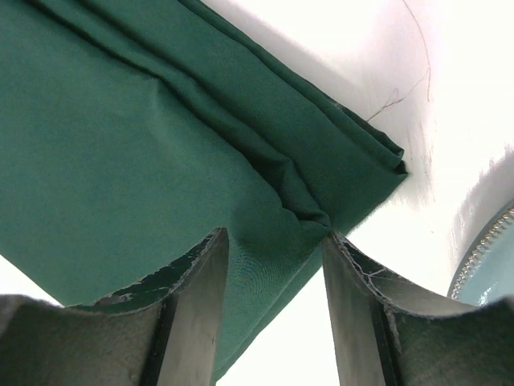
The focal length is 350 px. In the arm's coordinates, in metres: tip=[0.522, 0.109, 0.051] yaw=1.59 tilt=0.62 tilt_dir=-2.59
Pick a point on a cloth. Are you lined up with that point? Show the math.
Cloth: pixel (135, 134)
Going straight down, the gripper lands at: (286, 217)
Offset right in the image ≈ -0.085 m
Offset up in the image ≈ 0.033 m
Image right, in the arm's axes = (cos(yaw), sin(yaw)) = (cos(1.59), sin(1.59)) = (-0.019, 1.000)
Image up, in the arm's axes = (-sin(yaw), cos(yaw)) = (-1.000, -0.019)
Move = offset right × image right + offset up × image up = -0.085 × (-0.019, 1.000) + 0.033 × (-1.000, -0.019) = (-0.031, -0.086) m
Goal = tip + move = (0.522, 0.109) + (-0.031, -0.086) = (0.491, 0.023) m
Distance to move = √((-0.031)² + (-0.086)²) = 0.091 m
Lined up (within 0.02 m)? 0.091 ≥ 0.02, so no
